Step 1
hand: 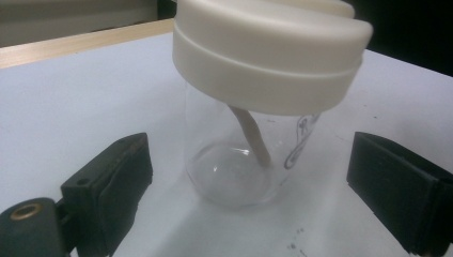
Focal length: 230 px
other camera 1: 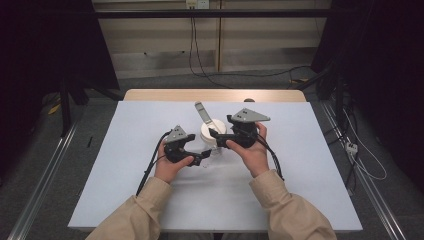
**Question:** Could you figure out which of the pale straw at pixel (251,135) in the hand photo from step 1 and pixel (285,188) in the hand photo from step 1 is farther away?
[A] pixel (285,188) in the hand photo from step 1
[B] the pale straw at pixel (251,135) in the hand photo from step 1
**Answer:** A

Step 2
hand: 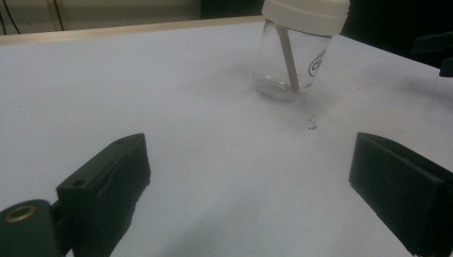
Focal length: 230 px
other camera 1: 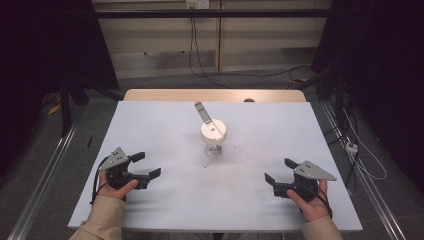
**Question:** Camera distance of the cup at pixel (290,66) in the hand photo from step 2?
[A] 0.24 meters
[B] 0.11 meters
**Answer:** A

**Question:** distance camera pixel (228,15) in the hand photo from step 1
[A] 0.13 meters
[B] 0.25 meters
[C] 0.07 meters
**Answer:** C

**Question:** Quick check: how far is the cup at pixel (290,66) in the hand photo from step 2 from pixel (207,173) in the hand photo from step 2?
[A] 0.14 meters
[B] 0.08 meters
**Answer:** A

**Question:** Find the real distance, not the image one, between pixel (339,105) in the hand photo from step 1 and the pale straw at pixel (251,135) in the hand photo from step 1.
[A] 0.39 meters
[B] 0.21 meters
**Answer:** B

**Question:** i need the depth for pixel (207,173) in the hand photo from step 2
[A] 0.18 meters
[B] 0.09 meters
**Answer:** A

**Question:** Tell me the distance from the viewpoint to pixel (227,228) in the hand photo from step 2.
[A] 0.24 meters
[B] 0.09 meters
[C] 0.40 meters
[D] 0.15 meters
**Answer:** D

